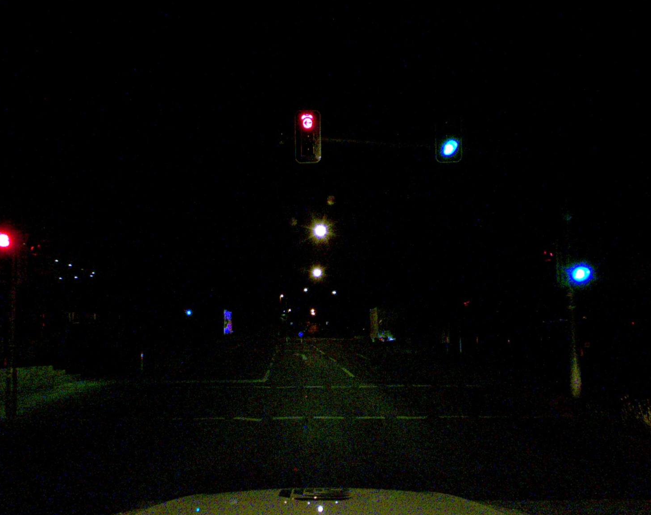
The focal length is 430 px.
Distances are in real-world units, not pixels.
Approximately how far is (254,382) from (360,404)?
4.41m

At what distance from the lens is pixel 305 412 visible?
752 centimetres

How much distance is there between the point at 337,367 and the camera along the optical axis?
16057 mm

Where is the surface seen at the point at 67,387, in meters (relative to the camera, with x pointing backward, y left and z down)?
(-10.24, 6.42, 3.16)

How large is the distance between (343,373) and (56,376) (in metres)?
8.36

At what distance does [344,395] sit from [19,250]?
6.98 metres

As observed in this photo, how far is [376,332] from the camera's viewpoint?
32412 mm

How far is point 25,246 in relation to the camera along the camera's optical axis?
7.53 m

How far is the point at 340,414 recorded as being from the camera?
7.34 metres

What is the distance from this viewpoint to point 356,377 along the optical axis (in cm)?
1283

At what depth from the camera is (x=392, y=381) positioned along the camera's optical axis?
39.1 feet

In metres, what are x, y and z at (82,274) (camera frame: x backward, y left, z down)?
(-11.50, 6.52, 0.44)

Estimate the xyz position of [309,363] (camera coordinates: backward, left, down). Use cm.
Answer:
(-1790, 61, 443)

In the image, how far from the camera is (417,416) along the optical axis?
7.20 meters

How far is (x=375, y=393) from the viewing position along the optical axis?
31.7 ft
